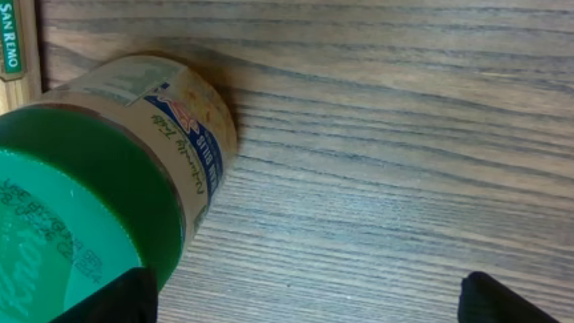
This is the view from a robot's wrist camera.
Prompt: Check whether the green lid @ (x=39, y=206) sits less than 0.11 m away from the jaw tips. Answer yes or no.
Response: yes

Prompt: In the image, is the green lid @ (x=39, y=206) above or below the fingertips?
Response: above

